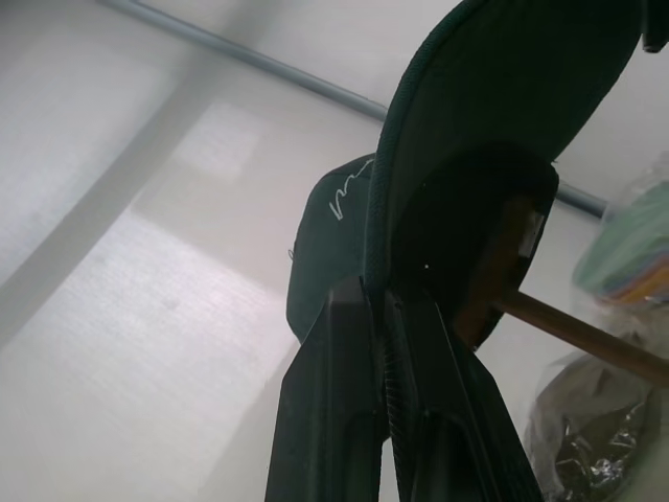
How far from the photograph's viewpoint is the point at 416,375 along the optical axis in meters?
0.066

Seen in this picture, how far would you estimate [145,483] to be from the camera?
0.571m

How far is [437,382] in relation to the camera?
0.213ft

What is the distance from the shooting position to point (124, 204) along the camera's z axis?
2.411ft

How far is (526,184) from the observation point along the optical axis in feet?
0.564

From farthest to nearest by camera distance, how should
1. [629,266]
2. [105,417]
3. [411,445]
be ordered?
[105,417]
[629,266]
[411,445]

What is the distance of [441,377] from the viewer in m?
0.066

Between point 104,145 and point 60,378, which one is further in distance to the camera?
point 104,145

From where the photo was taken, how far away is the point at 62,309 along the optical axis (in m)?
0.658

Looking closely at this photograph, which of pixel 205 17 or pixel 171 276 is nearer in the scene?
pixel 171 276

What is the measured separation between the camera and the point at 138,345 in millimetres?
639

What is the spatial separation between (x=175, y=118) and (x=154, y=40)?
0.220 meters

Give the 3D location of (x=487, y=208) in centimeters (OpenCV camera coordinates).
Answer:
(6.1, -1.8, 16.6)

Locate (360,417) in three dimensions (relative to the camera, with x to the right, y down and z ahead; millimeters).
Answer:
(4, 24, 61)

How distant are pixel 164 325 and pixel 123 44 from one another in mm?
628

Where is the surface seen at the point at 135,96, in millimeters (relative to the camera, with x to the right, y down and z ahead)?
(-400, -313, 823)

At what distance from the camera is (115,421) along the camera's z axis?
0.598 meters

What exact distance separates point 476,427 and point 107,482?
2.225 ft

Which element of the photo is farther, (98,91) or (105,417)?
(98,91)

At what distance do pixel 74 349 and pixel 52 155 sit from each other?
38.4 centimetres

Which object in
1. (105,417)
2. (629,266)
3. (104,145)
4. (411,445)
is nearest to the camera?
(411,445)

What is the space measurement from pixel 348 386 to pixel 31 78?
105.7 centimetres

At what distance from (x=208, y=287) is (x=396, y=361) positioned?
2.116 feet
